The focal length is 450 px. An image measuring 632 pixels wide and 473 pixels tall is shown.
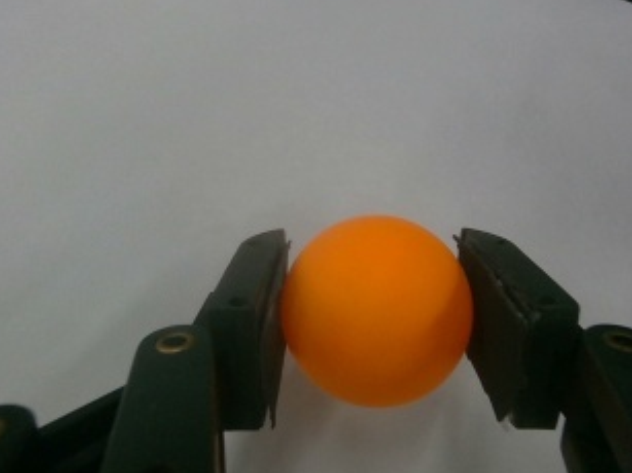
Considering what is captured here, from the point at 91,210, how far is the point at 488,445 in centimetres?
13.5

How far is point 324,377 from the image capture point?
0.079 metres

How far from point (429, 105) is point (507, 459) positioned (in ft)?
0.452

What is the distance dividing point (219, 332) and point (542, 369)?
4.8cm

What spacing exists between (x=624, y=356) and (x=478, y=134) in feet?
0.466

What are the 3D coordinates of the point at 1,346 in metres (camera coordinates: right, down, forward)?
(-0.080, 0.028, 0.116)

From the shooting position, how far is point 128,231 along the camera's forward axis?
0.455ft

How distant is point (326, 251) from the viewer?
0.251 feet

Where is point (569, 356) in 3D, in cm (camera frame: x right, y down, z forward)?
(3.7, 1.8, 6.4)

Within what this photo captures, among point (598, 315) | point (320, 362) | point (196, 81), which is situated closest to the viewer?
point (320, 362)

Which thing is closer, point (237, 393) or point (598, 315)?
point (237, 393)

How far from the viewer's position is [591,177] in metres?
0.181

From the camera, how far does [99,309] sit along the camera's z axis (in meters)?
0.124

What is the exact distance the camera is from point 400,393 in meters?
0.076

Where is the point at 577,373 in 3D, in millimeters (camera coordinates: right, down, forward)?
(38, 20, 63)

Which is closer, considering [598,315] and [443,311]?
[443,311]

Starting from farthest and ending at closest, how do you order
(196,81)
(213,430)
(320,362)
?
(196,81) → (320,362) → (213,430)

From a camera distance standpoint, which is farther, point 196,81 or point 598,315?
point 196,81

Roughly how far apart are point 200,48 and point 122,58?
3.1 cm

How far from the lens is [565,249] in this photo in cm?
15.8

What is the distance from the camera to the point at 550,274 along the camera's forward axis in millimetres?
151

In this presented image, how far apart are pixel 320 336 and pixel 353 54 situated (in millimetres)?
164

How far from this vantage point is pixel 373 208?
157 millimetres
